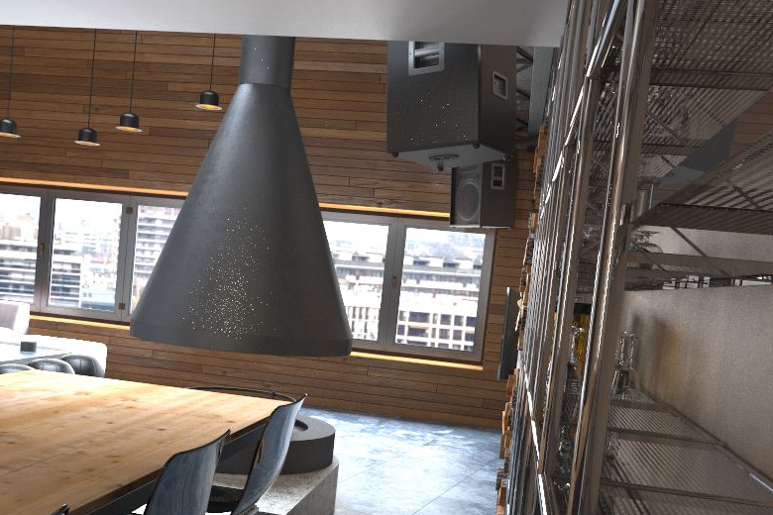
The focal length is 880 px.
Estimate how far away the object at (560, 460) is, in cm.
410.9
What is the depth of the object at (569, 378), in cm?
407.5
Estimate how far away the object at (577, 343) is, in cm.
293.7
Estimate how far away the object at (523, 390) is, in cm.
408.3
